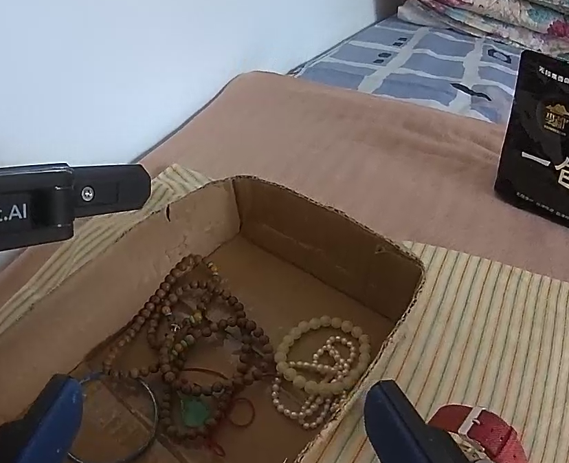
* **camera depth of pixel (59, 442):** 3.3 inches
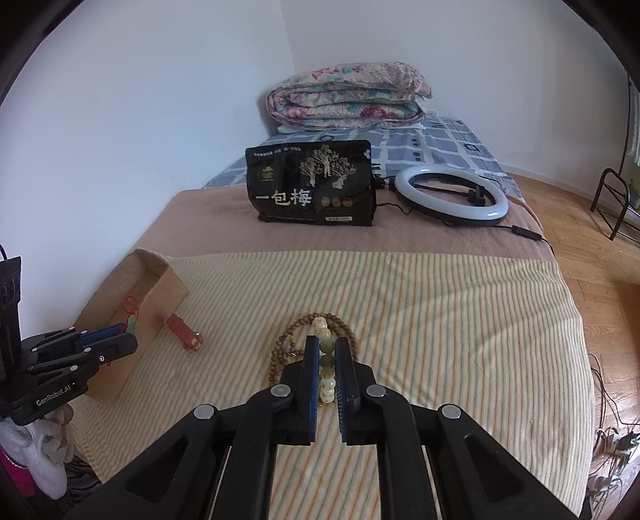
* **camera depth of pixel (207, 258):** 16.8 inches
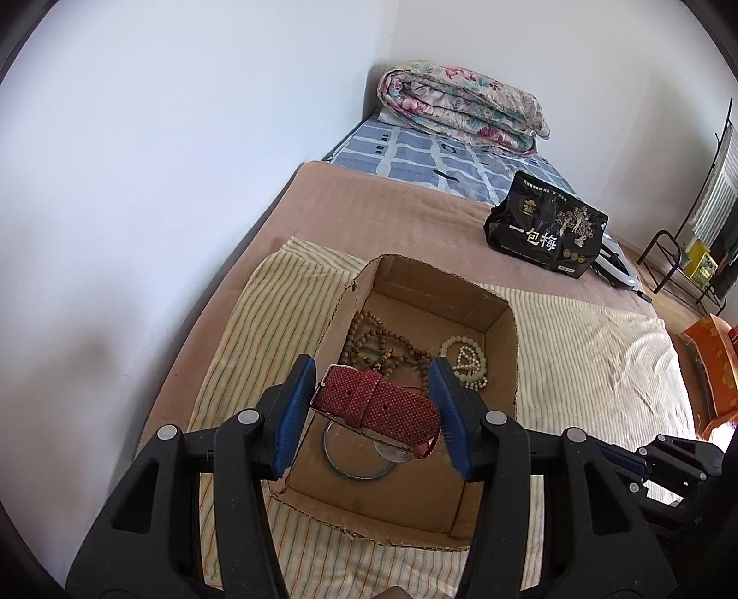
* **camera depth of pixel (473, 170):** 31.1 inches
